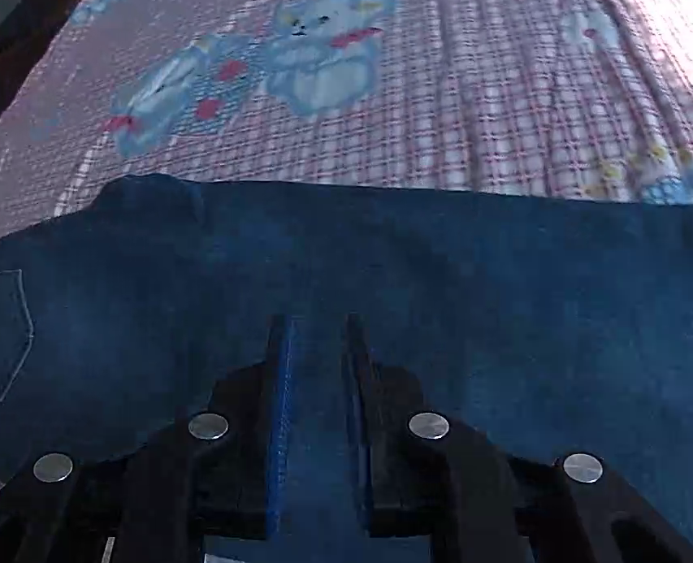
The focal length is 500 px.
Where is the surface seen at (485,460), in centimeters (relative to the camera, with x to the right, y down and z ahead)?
(2.1, 2.8, 7.3)

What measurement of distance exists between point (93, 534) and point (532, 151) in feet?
0.86

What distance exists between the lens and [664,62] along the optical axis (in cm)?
24.9

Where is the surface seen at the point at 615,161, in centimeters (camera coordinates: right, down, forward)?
(14.5, -5.9, 23.5)

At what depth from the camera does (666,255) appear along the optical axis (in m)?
0.20

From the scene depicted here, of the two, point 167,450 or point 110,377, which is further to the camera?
point 110,377

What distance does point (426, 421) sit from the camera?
8.2cm

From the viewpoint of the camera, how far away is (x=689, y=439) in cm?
16.3

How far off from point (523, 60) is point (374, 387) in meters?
0.27

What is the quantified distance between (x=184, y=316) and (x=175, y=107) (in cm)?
21.7

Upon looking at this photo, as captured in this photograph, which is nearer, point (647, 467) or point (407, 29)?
point (647, 467)

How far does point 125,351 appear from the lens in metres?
0.27

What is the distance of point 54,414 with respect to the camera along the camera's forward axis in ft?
0.89

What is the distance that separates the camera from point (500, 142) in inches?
10.43

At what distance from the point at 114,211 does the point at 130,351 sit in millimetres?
103

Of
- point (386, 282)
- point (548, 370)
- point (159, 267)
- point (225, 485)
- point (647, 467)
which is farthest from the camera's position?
point (159, 267)

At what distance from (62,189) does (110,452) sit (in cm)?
27.1

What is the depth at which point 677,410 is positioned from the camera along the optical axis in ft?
0.56

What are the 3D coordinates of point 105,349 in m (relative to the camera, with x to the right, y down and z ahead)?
(-0.144, 0.045, 0.277)

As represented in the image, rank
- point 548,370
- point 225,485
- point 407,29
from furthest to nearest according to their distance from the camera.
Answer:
point 407,29
point 548,370
point 225,485

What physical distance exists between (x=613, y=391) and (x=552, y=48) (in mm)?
222

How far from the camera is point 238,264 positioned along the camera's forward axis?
0.905ft
